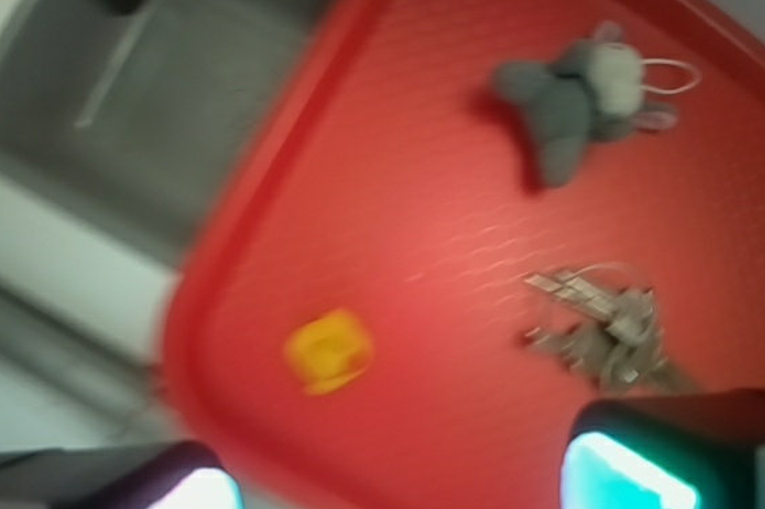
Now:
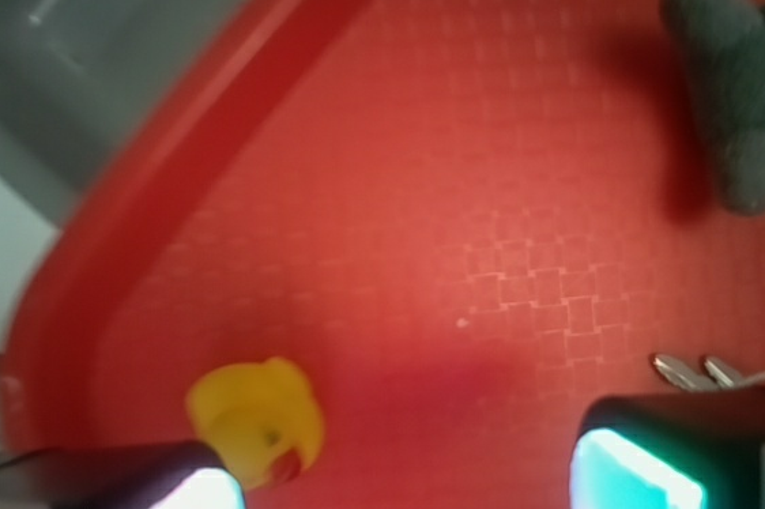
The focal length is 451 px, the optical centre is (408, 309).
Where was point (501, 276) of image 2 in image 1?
[433, 247]
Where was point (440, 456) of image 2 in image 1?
[419, 354]
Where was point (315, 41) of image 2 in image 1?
[304, 131]
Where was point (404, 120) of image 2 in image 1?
[363, 167]
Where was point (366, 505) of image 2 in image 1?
[383, 390]
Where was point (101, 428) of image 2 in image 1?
[219, 377]
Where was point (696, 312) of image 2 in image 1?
[550, 245]
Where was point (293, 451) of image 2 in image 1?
[337, 361]
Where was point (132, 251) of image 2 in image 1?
[223, 269]
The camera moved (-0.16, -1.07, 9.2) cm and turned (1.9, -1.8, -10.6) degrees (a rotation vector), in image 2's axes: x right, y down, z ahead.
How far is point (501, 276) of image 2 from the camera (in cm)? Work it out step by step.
In image 1: (433, 247)
Lens distortion: small
With the camera's turn undone = (433, 247) rotated by (-1.9, 1.8, 10.6) degrees = (457, 269)
Disparity in x = 457 - 501 = -44 px
Pixels from centre = 457 - 408 = 49 px
Depth = (focal length * move right - pixels from centre * move ahead) / disparity = (451 * (-0.16) - 49 * 9.2) / (-44) = (-72.16 - 450.8) / (-44) = -522.96 / (-44) = 11.9 cm
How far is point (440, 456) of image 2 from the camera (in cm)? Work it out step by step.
In image 1: (419, 354)
Lens distortion: small
With the camera's turn undone = (419, 354) rotated by (-1.9, 1.8, 10.6) degrees = (423, 372)
Disparity in y = 372 - 456 = -84 px
Pixels from centre = 372 - 309 = 63 px
Depth = (focal length * move down - pixels from centre * move ahead) / disparity = (451 * (-1.07) - 63 * 9.2) / (-84) = (-482.57 - 579.6) / (-84) = -1062.17 / (-84) = 12.6 cm
